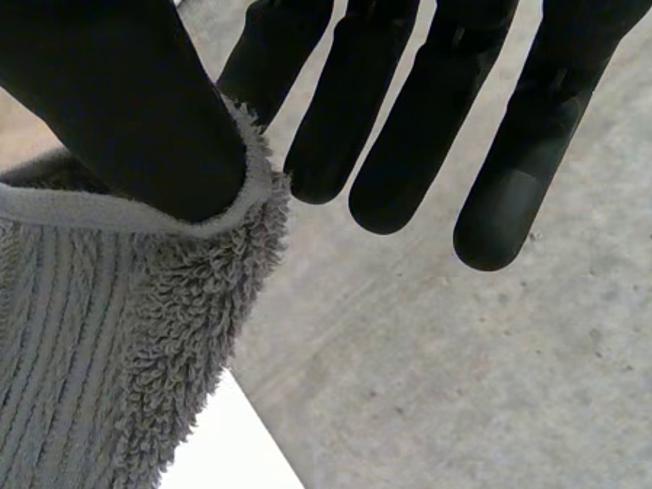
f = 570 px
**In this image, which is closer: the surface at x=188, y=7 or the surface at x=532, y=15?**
The surface at x=532, y=15.

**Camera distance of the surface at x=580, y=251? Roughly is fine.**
65 cm.

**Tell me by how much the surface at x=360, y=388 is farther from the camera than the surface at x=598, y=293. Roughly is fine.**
10 cm.

